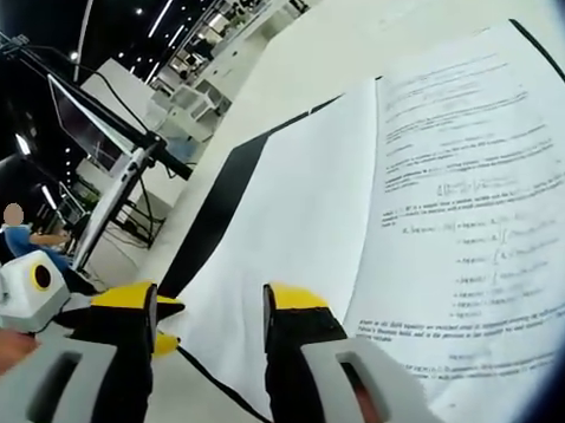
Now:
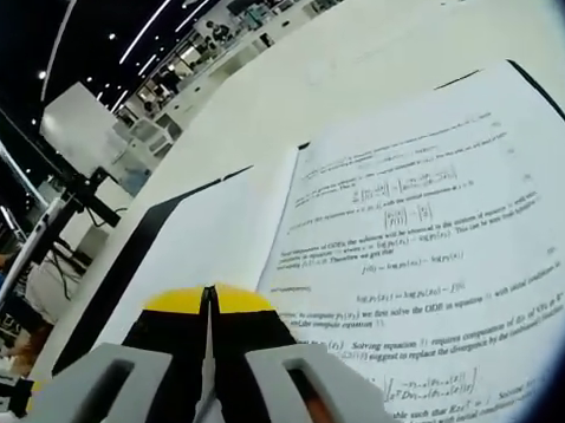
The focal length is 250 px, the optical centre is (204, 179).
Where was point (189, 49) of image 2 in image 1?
[216, 16]
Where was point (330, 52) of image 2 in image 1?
[376, 12]
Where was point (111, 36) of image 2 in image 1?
[138, 10]
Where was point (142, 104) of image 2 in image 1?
[176, 74]
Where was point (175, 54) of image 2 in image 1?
[203, 23]
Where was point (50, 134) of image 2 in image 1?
hidden
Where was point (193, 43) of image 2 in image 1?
[219, 10]
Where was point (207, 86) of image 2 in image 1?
[245, 50]
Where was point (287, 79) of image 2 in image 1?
[343, 34]
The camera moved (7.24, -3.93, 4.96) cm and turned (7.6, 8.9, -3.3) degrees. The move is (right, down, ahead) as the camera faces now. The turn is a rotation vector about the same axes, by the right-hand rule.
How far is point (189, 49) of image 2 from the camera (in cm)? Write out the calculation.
Same point in image 1: (216, 16)
Lens distortion: too large to triangulate
Depth ~ 496.5 cm
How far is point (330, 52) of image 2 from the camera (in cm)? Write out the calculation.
Same point in image 1: (376, 12)
Lens distortion: too large to triangulate
Depth ~ 31.4 cm
